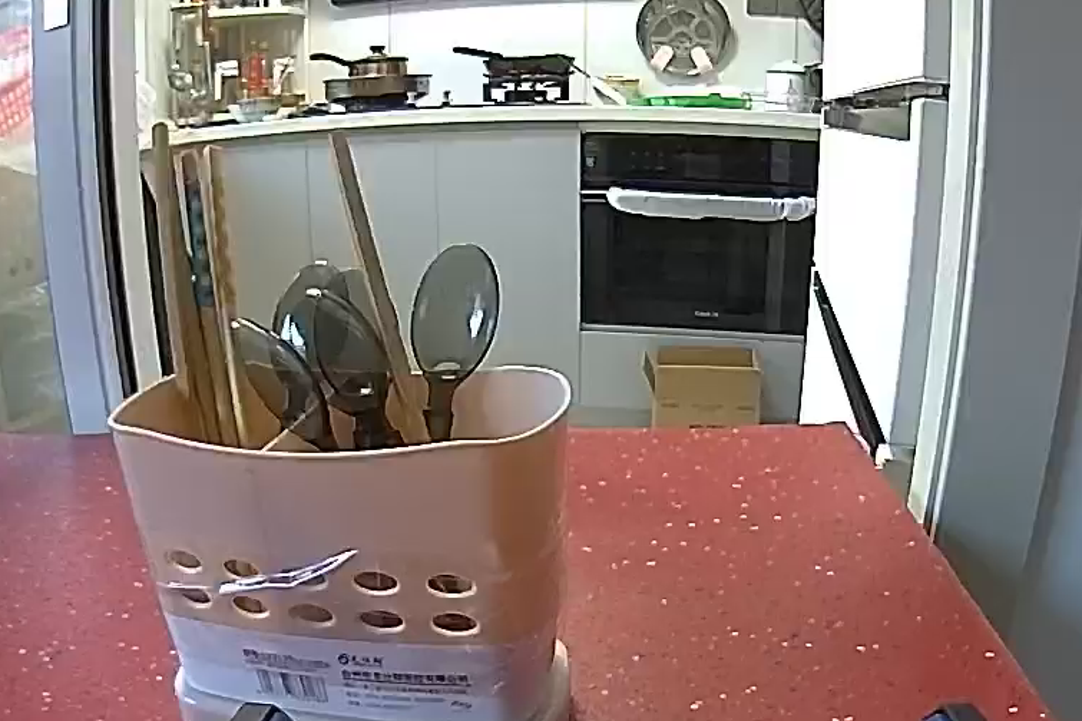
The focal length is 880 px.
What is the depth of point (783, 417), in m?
2.05
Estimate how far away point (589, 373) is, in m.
2.09
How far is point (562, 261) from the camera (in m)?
2.00
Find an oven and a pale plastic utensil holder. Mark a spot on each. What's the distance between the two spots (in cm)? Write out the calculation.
Oven: pixel (694, 230), depth ≈ 191.7 cm
Pale plastic utensil holder: pixel (423, 651), depth ≈ 28.1 cm
Difference in the image plane ≈ 67.4 cm
Depth difference = 191.7 − 28.1 = 163.6 cm
Straight-line distance = √(difference in the image plane² + depth difference²) = √(67.4² + 163.6²) = 176.9 cm
